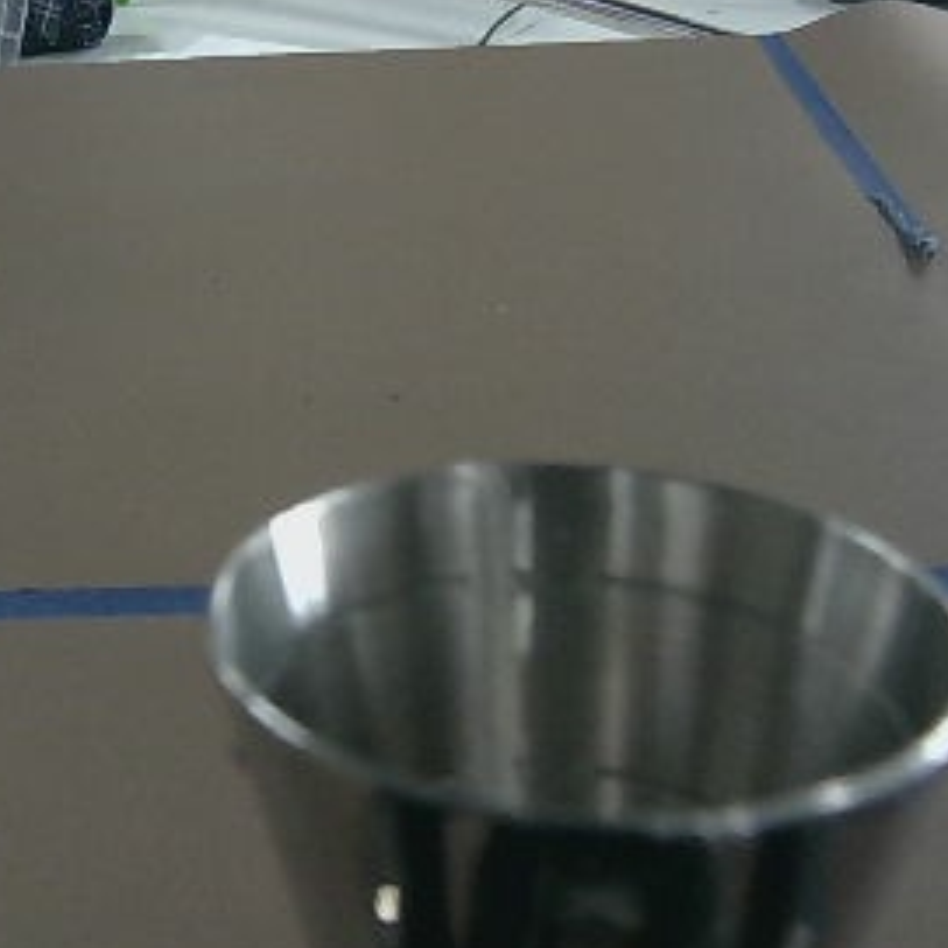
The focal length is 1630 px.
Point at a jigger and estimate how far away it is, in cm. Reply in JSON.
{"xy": [596, 732], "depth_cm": 19.7}
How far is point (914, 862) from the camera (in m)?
0.24
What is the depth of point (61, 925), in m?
0.24
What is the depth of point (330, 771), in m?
0.16
